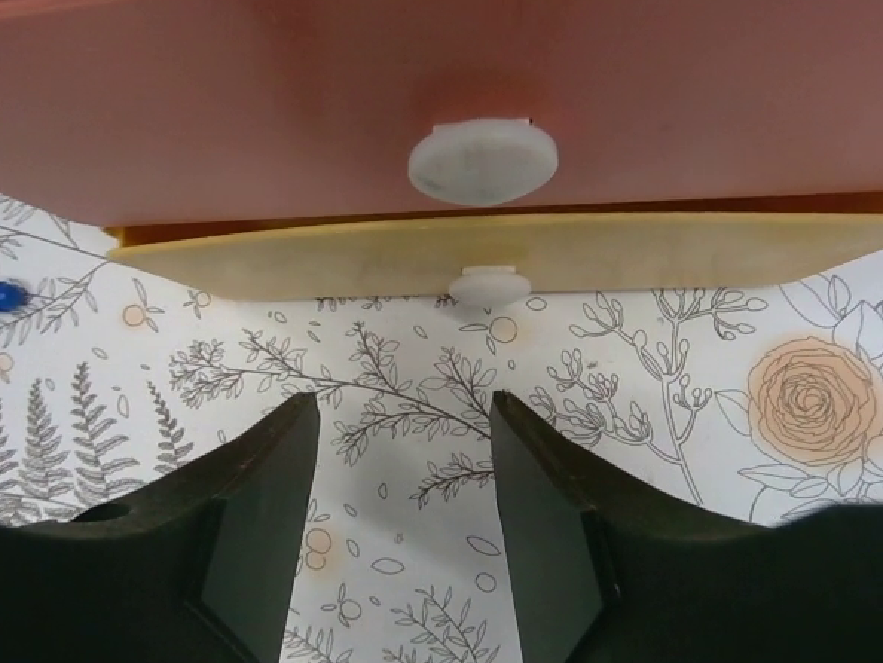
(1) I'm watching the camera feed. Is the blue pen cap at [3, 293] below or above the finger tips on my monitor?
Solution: above
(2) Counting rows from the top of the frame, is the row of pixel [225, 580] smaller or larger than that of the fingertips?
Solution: larger
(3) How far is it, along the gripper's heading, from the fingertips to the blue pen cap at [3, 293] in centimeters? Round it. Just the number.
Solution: 7
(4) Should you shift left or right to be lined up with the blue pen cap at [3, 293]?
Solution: left
